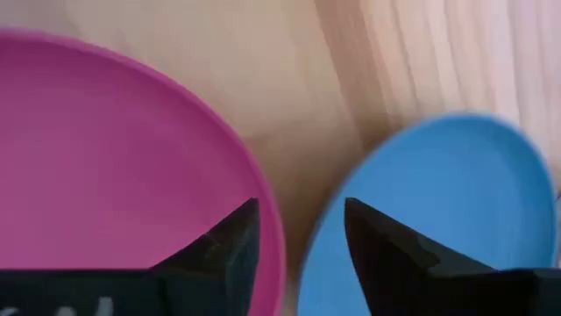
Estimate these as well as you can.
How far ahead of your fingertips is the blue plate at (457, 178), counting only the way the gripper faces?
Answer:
9.6 cm
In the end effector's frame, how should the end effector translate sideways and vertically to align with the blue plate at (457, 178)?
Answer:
right: 12.2 cm; down: 3.0 cm
